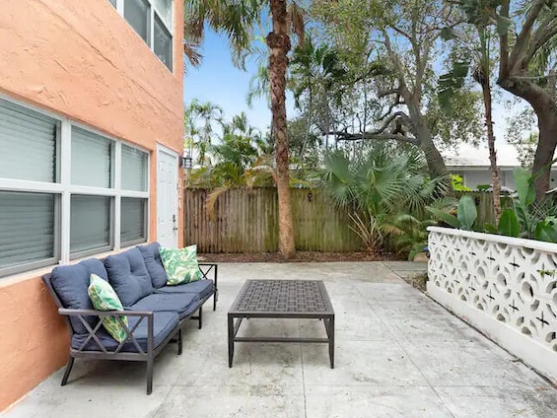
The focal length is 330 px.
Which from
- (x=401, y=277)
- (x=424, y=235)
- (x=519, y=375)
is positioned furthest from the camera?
(x=424, y=235)

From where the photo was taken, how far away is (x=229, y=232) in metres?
8.87

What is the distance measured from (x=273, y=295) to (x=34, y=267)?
210cm

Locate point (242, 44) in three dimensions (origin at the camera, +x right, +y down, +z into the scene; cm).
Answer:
(-91, -416, 842)

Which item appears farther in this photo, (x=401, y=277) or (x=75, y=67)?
(x=401, y=277)

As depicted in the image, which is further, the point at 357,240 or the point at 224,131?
the point at 224,131

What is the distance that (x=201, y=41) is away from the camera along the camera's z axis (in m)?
8.40

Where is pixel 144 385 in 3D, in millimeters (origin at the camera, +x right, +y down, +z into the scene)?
(-1035, 1372, 2601)

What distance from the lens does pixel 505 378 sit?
8.58 ft

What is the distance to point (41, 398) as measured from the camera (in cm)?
245

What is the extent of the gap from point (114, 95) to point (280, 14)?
203 inches

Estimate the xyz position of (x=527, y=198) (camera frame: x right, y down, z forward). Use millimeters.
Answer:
(2987, -124, 3816)

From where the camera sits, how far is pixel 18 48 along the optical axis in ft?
8.11

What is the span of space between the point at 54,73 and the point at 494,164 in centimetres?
528

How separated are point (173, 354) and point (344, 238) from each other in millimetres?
6455

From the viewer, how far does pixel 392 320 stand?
156 inches

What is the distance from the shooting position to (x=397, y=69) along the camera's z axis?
30.1 feet

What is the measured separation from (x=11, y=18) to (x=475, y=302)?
506cm

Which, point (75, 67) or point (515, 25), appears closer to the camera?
point (75, 67)

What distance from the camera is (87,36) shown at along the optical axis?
10.8 ft

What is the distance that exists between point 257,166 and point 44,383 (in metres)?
6.55

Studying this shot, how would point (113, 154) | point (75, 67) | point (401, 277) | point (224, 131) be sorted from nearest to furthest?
point (75, 67) < point (113, 154) < point (401, 277) < point (224, 131)

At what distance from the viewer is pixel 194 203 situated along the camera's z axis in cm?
887
